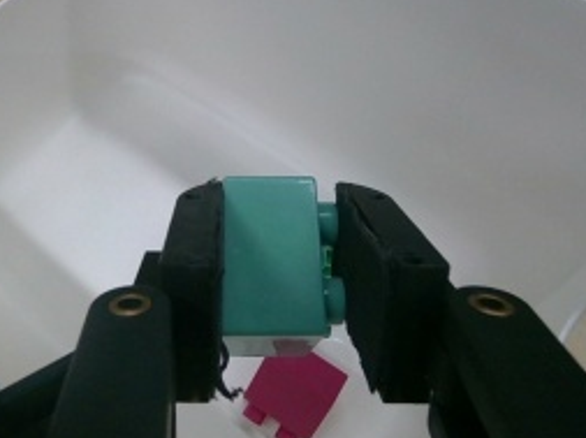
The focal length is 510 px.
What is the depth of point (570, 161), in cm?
16.8
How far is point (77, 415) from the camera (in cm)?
4.9
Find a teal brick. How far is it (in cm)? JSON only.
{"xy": [274, 265], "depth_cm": 9.5}
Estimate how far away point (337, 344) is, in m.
0.23
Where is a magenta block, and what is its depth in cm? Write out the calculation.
Pixel: (295, 397)
Edges: (257, 371), (326, 418)
Span in pixels = sqrt((326 - 257)^2 + (418 - 371)^2) = 83 px
Real span: about 3.3 cm
Depth = focal length * real span / span in pixels = 510 * 3.3 / 83 = 20.3 cm
